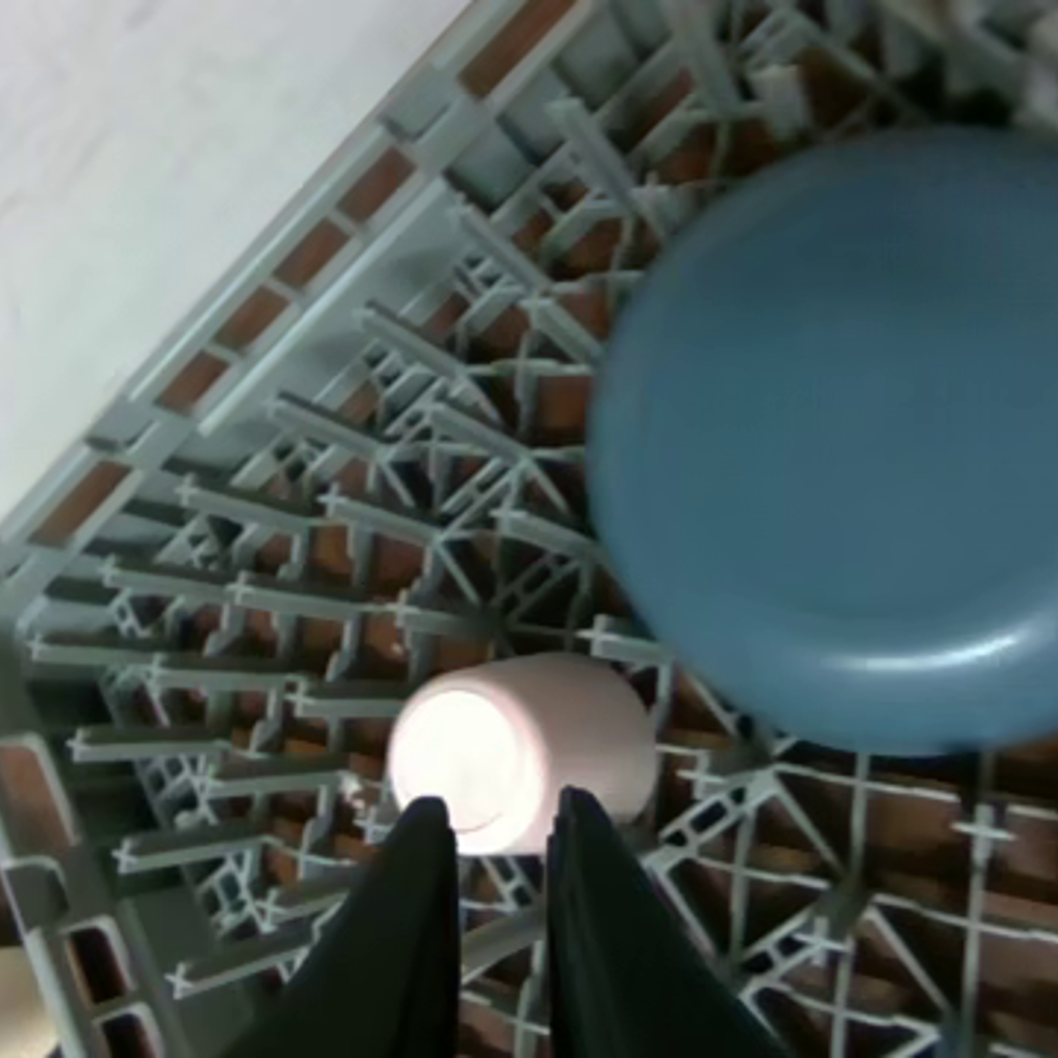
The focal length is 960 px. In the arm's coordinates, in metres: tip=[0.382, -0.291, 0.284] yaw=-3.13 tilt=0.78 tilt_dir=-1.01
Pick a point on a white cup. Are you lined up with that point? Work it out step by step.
White cup: at (521, 730)
Spot straight below the gripper: (844, 773)
Error right in the picture ≈ -0.082 m
Error up in the picture ≈ 0.015 m
Picture right, in the arm's axes = (cos(yaw), sin(yaw)) = (cos(-3.13), sin(-3.13)) = (-1.000, -0.012)
Picture up, in the arm's axes = (-sin(yaw), cos(yaw)) = (0.012, -1.000)
Move = error right × picture right + error up × picture up = -0.082 × (-1.000, -0.012) + 0.015 × (0.012, -1.000) = (0.082, -0.014) m
New position = tip + move = (0.382, -0.291) + (0.082, -0.014) = (0.464, -0.305) m
Length of the move = √(0.082² + (-0.014)²) = 0.083 m
Lined up (within 0.02 m)? 0.083 ≥ 0.02, so no
